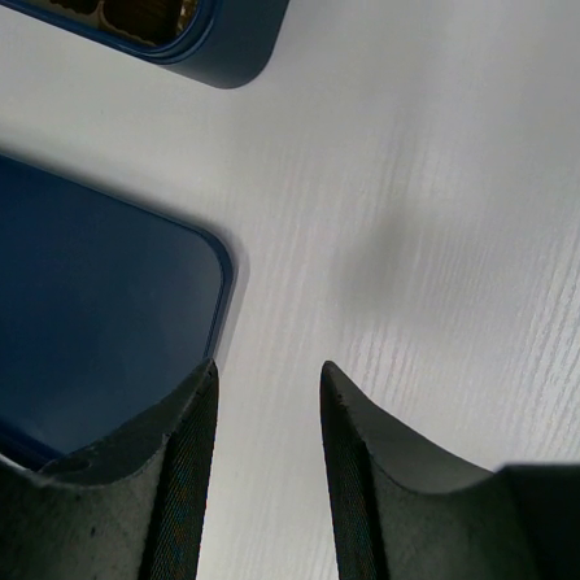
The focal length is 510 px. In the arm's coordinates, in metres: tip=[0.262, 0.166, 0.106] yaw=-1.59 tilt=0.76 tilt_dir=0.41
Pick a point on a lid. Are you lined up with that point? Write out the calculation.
Lid: pixel (81, 301)
Where the gripper would land if it went straight down: (343, 313)
Gap right in the image: about -0.150 m
Gap up in the image: about -0.005 m (measured parallel to the ground, though from here the point appears above the landing spot)
Image right, in the arm's axes = (cos(yaw), sin(yaw)) = (cos(-1.59), sin(-1.59)) = (-0.019, -1.000)
Image up, in the arm's axes = (-sin(yaw), cos(yaw)) = (1.000, -0.019)
Move = gap right * image right + gap up * image up = -0.150 * (-0.019, -1.000) + (-0.005) * (1.000, -0.019) = (-0.002, 0.150) m
Goal = tip + move = (0.262, 0.166) + (-0.002, 0.150) = (0.260, 0.316) m
Length of the move = sqrt((-0.002)^2 + 0.150^2) = 0.150 m
Lined up (within 0.02 m)? 0.150 >= 0.02, so no
